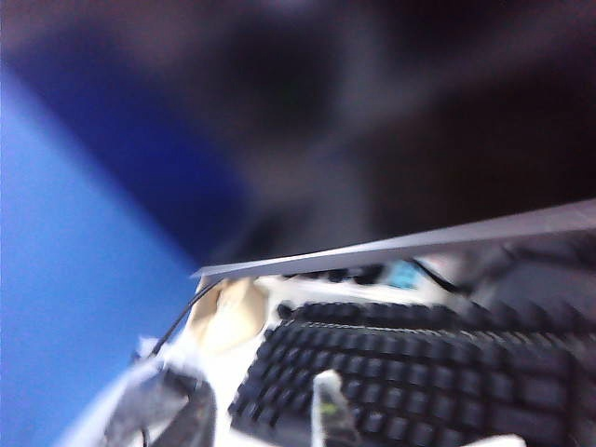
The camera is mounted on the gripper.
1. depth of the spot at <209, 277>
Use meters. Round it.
Looks like 0.38 meters.
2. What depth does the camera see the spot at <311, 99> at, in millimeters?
Looks like 197 millimeters.
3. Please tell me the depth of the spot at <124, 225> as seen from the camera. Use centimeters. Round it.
56 centimeters, roughly.
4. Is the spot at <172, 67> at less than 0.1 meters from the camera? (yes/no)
No
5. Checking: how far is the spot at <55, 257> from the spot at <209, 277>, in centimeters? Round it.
It's about 23 centimeters.
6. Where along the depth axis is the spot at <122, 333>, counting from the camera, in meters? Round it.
Approximately 0.55 meters.
